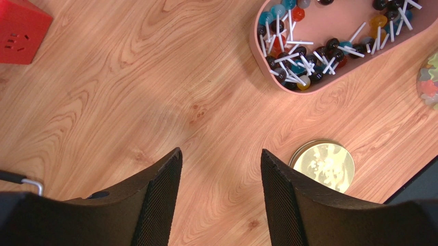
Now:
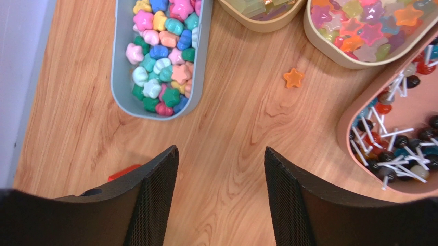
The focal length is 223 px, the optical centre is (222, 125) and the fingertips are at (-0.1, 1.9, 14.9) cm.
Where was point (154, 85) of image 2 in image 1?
out of view
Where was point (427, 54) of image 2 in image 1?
out of view
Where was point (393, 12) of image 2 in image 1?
out of view
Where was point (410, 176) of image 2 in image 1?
[296, 81]
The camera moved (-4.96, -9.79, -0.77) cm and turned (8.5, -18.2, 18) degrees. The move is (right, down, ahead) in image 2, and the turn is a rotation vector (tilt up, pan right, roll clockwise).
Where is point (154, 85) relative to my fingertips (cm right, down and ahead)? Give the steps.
Same point in image 1: out of view, so can't triangulate
Estimated depth ≈ 25.9 cm
Right of the camera = (x - centre x) · depth / focal length = (154 - 222) · 25.9 / 223 = -7.9 cm
Down from the camera = (y - centre y) · depth / focal length = (85 - 125) · 25.9 / 223 = -4.6 cm
Offset = (right, down, depth) - fingertips = (-7.9, -4.6, 25.9) - (-0.1, 1.9, 14.9) = (-7.8, -6.5, 11.0) cm
Would the fingertips close on that exact spot? no
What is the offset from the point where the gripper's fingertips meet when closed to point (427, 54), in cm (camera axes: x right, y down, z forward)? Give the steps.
Same point in image 1: out of view, so can't triangulate
Estimated depth ≈ 20.9 cm
Right of the camera ≈ 19.5 cm
Down from the camera ≈ -6.8 cm
Offset = (right, down, depth) - fingertips = (19.5, -6.8, 20.9) - (-0.1, 1.9, 14.9) = (19.6, -8.7, 6.0) cm
Would the fingertips close on that exact spot? no
